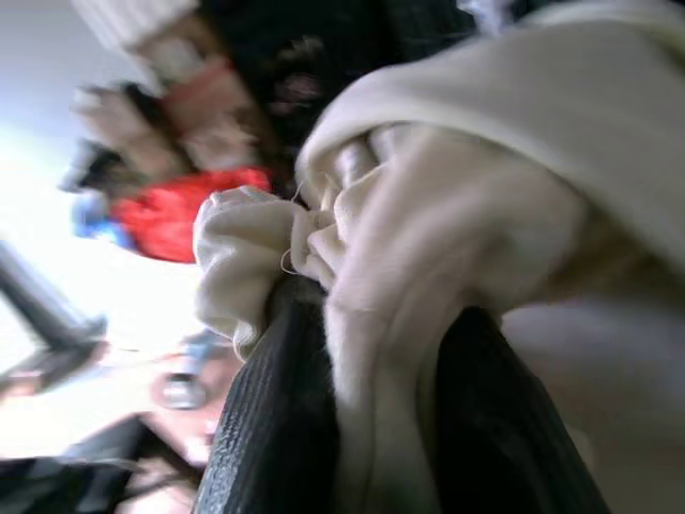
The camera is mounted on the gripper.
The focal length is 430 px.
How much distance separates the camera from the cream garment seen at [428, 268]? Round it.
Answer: The cream garment seen at [428, 268] has a depth from the camera of 0.06 m.
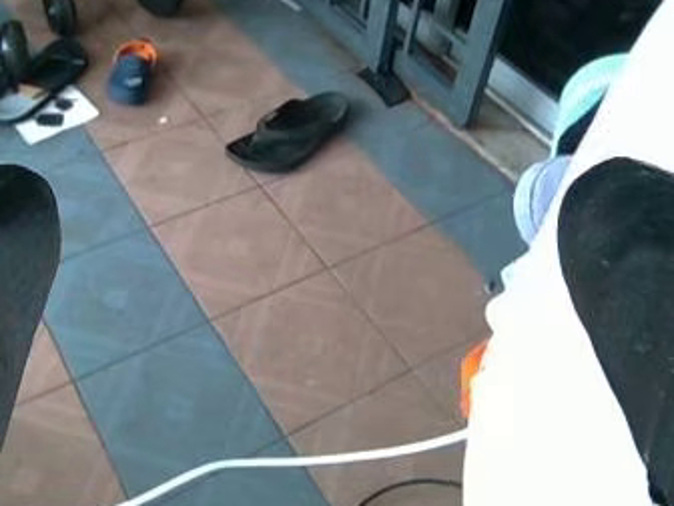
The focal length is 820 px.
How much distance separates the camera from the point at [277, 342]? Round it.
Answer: The point at [277, 342] has a depth from the camera of 1.08 m.
